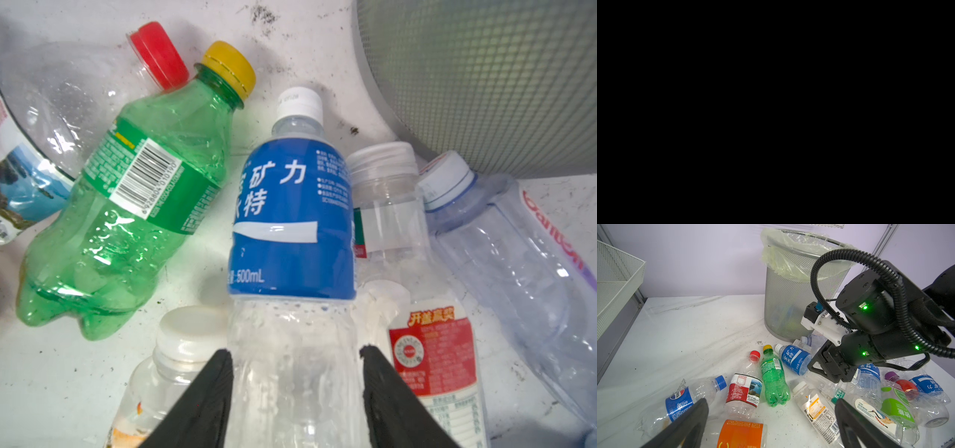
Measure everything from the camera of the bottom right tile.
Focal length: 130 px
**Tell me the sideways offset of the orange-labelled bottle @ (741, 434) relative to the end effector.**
Roughly 5.6 cm to the left.

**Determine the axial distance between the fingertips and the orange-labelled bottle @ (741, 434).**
Roughly 6.9 cm ahead of the tips.

